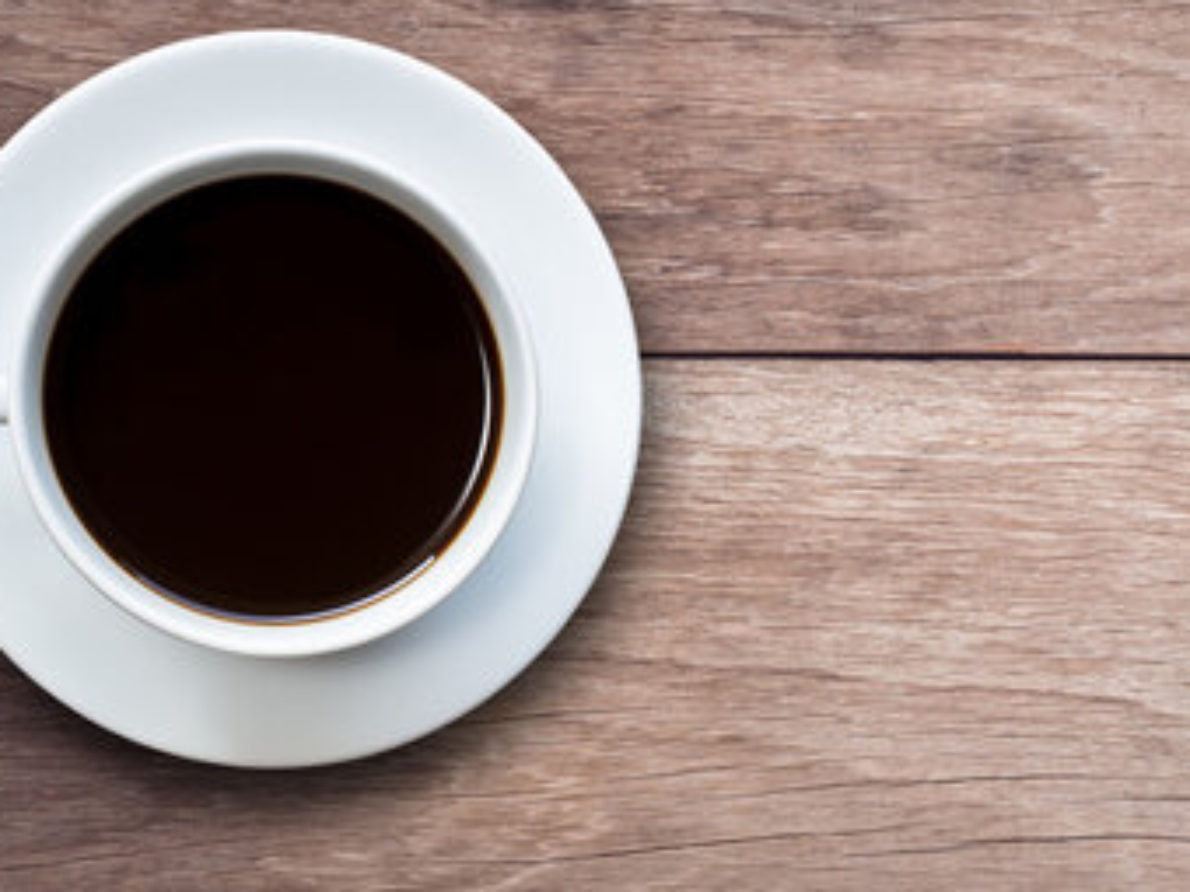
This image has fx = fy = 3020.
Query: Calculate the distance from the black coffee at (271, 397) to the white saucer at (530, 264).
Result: 5.7 centimeters
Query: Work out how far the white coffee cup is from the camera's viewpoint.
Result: 56.3 centimeters
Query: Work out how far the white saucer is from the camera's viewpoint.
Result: 60.0 centimeters
